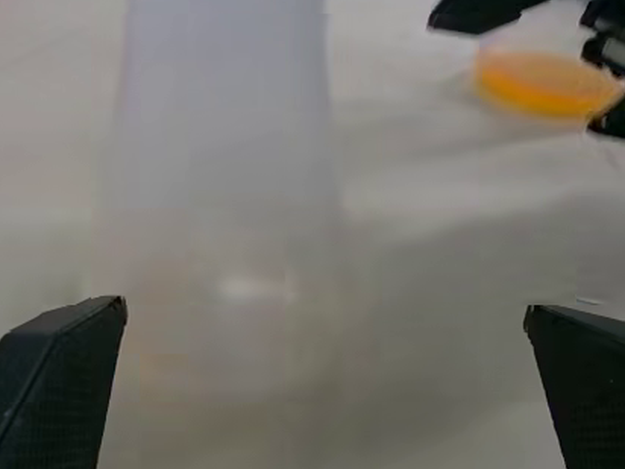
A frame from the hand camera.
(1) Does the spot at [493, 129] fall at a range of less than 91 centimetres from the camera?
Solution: Yes.
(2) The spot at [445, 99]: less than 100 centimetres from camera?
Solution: Yes.
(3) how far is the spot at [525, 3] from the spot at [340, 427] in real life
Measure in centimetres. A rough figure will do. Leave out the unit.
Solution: 20
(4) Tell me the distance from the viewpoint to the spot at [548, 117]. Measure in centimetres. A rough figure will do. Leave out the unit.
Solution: 40
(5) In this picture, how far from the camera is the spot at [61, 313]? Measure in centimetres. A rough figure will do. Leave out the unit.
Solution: 9
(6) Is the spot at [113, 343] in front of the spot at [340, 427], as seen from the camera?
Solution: Yes.
